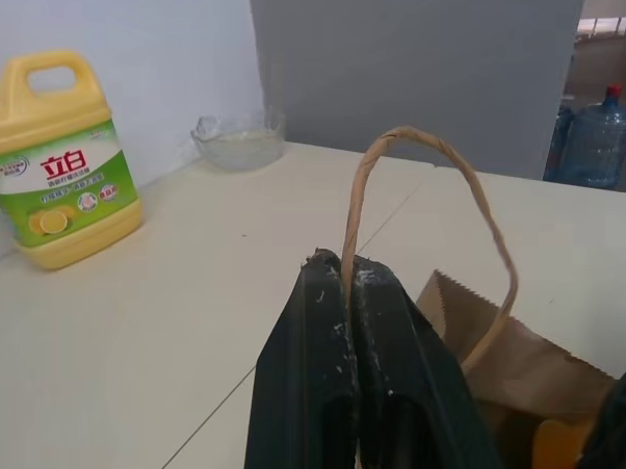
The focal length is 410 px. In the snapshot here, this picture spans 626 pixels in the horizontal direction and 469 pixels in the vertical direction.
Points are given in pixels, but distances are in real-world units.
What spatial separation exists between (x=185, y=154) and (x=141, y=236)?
250 millimetres

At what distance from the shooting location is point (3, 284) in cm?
47.7

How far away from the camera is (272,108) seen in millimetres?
869

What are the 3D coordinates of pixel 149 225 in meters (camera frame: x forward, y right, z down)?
(0.574, -0.231, -0.013)

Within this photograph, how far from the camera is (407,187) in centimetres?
58.5

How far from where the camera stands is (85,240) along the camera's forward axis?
50.3 cm

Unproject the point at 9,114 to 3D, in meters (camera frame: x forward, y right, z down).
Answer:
(0.414, -0.314, -0.124)

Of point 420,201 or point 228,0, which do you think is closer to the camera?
point 420,201

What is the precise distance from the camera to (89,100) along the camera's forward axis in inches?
18.22

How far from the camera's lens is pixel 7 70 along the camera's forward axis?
16.21 inches

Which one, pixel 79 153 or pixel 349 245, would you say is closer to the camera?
pixel 349 245

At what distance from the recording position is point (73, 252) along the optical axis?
496 mm

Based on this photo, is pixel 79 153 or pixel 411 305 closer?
pixel 411 305

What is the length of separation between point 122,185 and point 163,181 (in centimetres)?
17.9

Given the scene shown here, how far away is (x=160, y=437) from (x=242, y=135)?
584 mm

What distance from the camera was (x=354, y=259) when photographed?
89 millimetres

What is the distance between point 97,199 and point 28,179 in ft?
0.254
